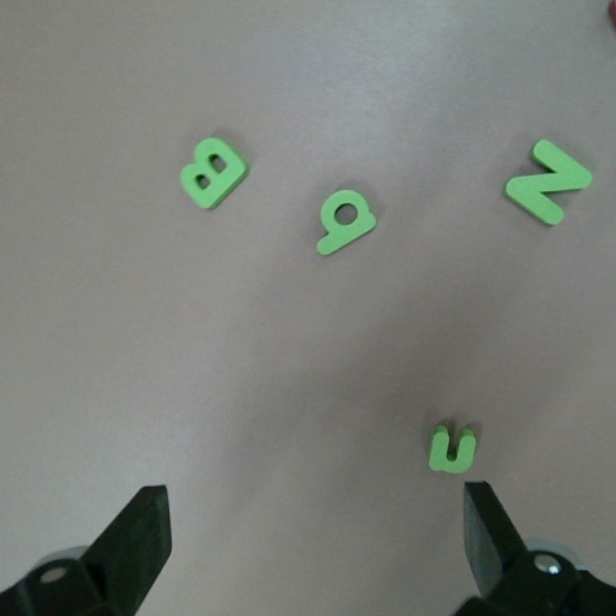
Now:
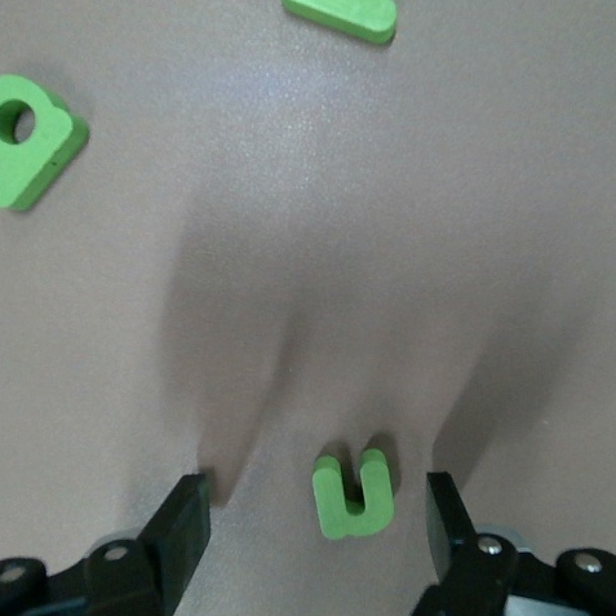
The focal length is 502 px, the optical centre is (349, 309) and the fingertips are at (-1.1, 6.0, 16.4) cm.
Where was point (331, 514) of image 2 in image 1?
[436, 457]
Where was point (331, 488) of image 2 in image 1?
[440, 443]
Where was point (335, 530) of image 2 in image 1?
[437, 466]
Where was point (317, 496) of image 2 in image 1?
[432, 445]
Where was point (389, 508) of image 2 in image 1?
[470, 460]
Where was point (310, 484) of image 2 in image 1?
[429, 438]
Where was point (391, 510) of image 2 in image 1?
[470, 463]
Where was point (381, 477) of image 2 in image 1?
[470, 445]
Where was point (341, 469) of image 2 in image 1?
[448, 434]
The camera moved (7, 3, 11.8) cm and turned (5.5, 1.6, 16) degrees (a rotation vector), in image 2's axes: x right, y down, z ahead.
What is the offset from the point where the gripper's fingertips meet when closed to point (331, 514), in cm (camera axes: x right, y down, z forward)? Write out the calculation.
In image 1: (436, 457)
Lens distortion: small
Without the rotation = (436, 457) rotated by (-5.5, -1.6, -16) degrees = (469, 480)
Parallax in x = 469 − 331 = 138 px
Pixels from centre = 469 − 349 = 120 px
Depth = (focal length × move right − pixels from centre × move ahead) ÷ parallax = (502 × 7 − 120 × 11.8) ÷ 138 = (3514 − 1416) ÷ 138 = 2098 ÷ 138 = 15.2 cm
Right of the camera = (x − centre x) × depth ÷ focal length = (331 − 349) × 15.2 ÷ 502 = -0.5 cm
Down from the camera = (y − centre y) × depth ÷ focal length = (514 − 309) × 15.2 ÷ 502 = 6.2 cm
From the fingertips = (right, down, depth) − fingertips = (-0.5, 6.2, 15.2) − (-1.1, 6.0, 16.4) = (0.6, 0.2, -1.2) cm
Would the fingertips close on that exact spot? yes
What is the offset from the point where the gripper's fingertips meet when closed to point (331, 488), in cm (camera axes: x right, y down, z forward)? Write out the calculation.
In image 1: (440, 443)
Lens distortion: small
Without the rotation = (440, 443) rotated by (-5.5, -1.6, -16) degrees = (469, 465)
Parallax in x = 469 − 331 = 138 px
Pixels from centre = 469 − 349 = 120 px
Depth = (focal length × move right − pixels from centre × move ahead) ÷ parallax = (502 × 7 − 120 × 11.8) ÷ 138 = (3514 − 1416) ÷ 138 = 2098 ÷ 138 = 15.2 cm
Right of the camera = (x − centre x) × depth ÷ focal length = (331 − 349) × 15.2 ÷ 502 = -0.5 cm
Down from the camera = (y − centre y) × depth ÷ focal length = (488 − 309) × 15.2 ÷ 502 = 5.4 cm
From the fingertips = (right, down, depth) − fingertips = (-0.5, 5.4, 15.2) − (-1.1, 6.0, 16.4) = (0.6, -0.6, -1.2) cm
Would the fingertips close on that exact spot? yes
